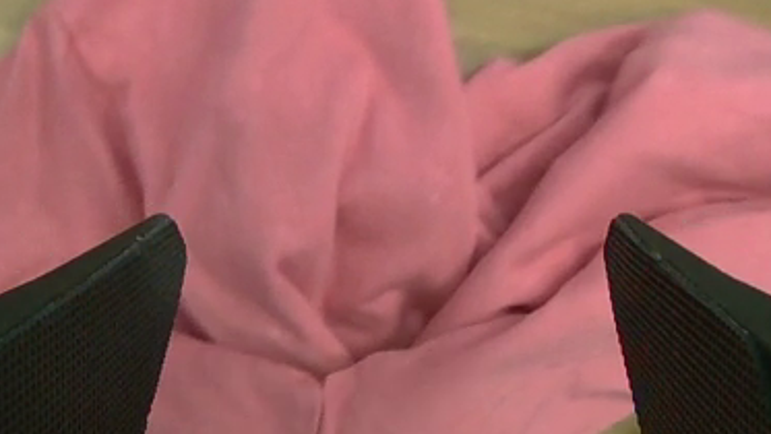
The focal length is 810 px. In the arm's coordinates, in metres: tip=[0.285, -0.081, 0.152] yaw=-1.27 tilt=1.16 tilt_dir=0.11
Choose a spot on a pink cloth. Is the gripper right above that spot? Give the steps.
Pink cloth: at (397, 346)
Where the gripper would land: (278, 269)
Error right in the picture: about 0.043 m
Error up in the picture: about -0.022 m
Picture right, in the arm's axes = (cos(yaw), sin(yaw)) = (cos(-1.27), sin(-1.27)) = (0.296, -0.955)
Picture up, in the arm's axes = (-sin(yaw), cos(yaw)) = (0.955, 0.296)
Move = error right * picture right + error up * picture up = 0.043 * (0.296, -0.955) + (-0.022) * (0.955, 0.296) = (-0.008, -0.048) m
Target = tip + move = (0.285, -0.081) + (-0.008, -0.048) = (0.277, -0.129) m
Length of the move = sqrt((-0.008)^2 + (-0.048)^2) = 0.049 m
Lined up (within 0.02 m)? 0.049 >= 0.02, so no
